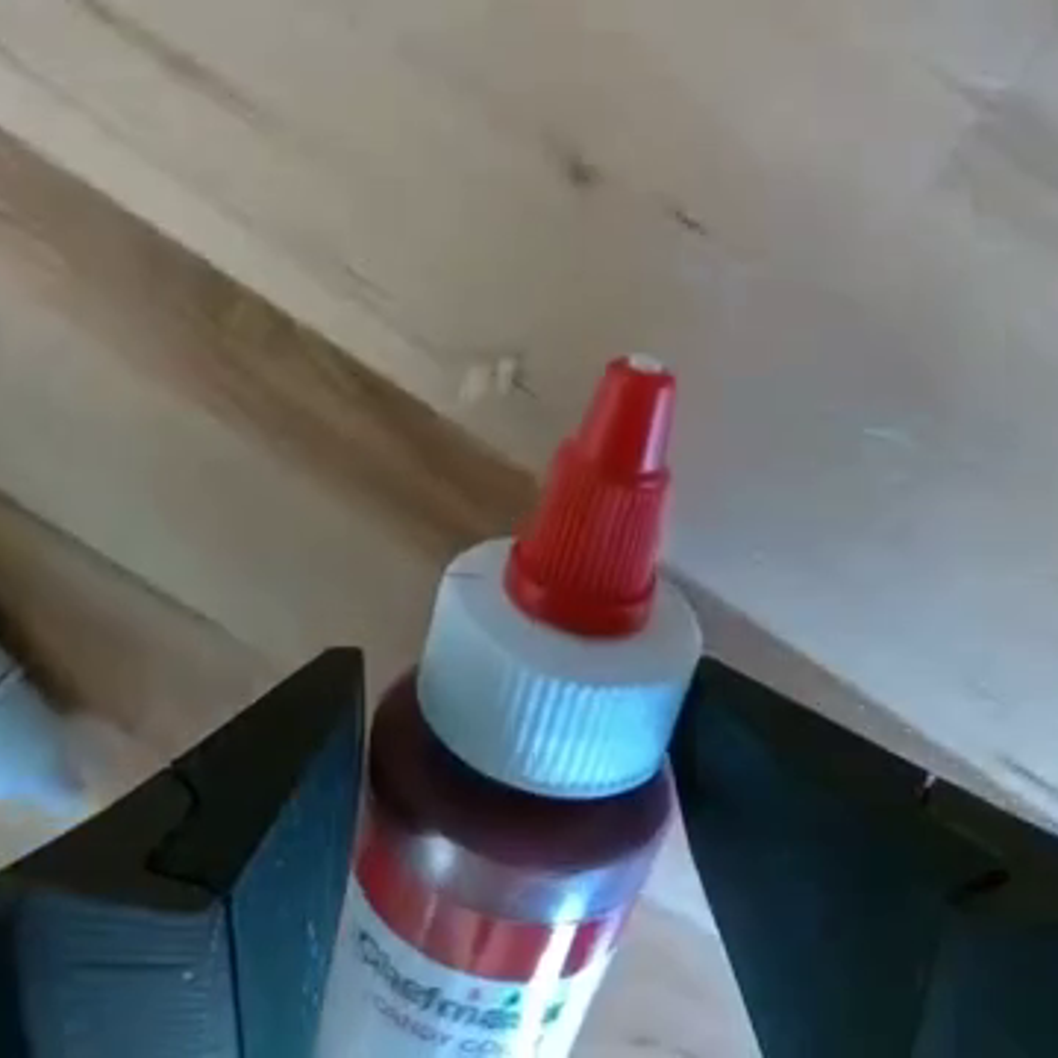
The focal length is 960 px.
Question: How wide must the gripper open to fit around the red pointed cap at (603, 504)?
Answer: 0.011 m.

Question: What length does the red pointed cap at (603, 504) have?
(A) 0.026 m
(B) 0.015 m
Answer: A

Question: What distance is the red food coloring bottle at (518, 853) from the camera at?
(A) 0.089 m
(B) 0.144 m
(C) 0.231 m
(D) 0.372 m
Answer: A

